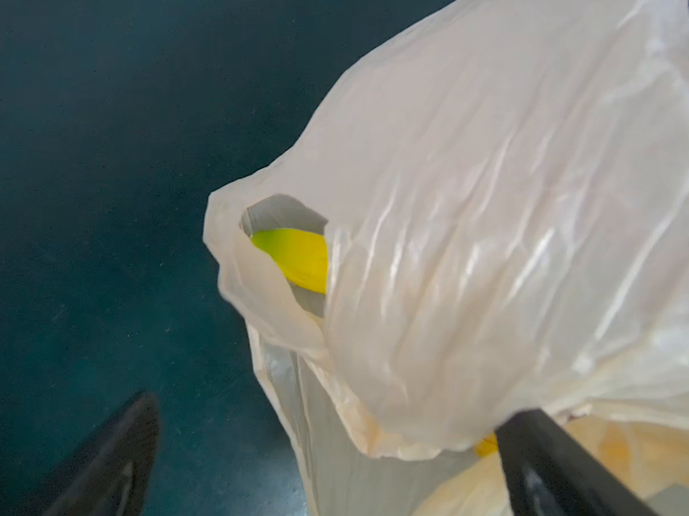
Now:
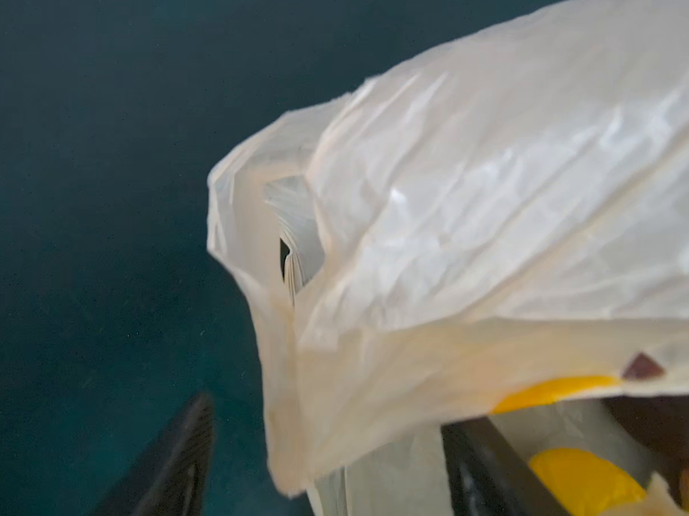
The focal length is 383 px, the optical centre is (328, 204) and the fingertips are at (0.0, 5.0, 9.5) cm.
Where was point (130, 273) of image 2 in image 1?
[87, 216]
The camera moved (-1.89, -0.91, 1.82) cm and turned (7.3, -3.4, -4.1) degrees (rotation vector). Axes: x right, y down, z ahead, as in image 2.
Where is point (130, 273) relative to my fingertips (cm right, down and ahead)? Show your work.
Same point in image 1: (87, 216)
Lens distortion: small, but non-square pixels can throw off triangulation
Depth ≈ 19.4 cm
Right of the camera ≈ -10.1 cm
Down from the camera ≈ 3.3 cm
Offset = (right, down, depth) − fingertips = (-10.1, 3.3, 19.4) − (0.0, 5.0, 9.5) = (-10.1, -1.7, 9.9) cm
Between the fingers? no
